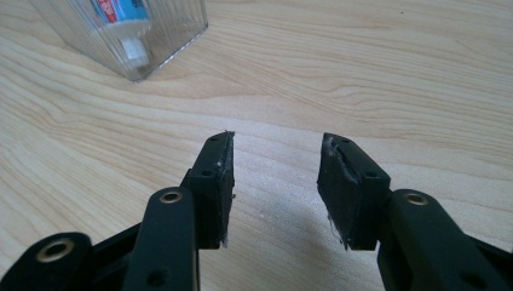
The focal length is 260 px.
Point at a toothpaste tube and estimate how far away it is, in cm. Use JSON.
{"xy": [121, 13], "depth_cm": 15.2}
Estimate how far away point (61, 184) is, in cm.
14.6
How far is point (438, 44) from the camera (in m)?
0.182
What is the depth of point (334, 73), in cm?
17.5
